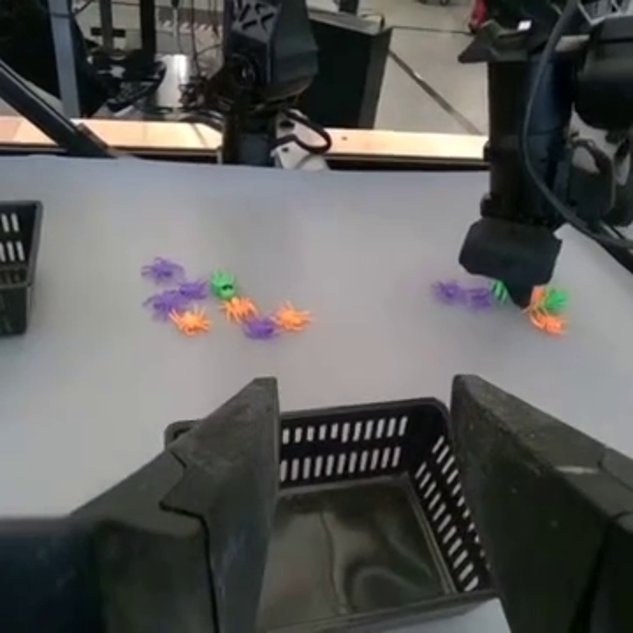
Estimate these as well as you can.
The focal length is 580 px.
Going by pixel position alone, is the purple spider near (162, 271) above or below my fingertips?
above
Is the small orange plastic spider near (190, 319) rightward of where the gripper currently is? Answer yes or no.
no
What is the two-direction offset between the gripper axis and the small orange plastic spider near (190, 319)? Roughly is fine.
left 10 cm, then down 9 cm
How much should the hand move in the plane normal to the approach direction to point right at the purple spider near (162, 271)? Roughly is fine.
left 13 cm, then down 7 cm
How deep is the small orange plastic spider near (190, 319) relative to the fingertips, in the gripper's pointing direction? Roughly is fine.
around 29 cm
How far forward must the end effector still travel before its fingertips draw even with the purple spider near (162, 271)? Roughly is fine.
around 34 cm
